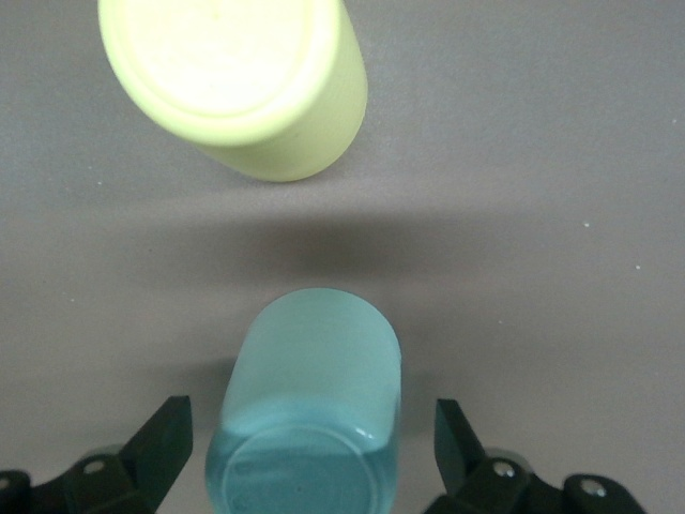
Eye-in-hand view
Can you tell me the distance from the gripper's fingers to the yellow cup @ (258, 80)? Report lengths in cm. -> 12.2 centimetres
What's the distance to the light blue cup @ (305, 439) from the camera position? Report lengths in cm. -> 11.2 centimetres
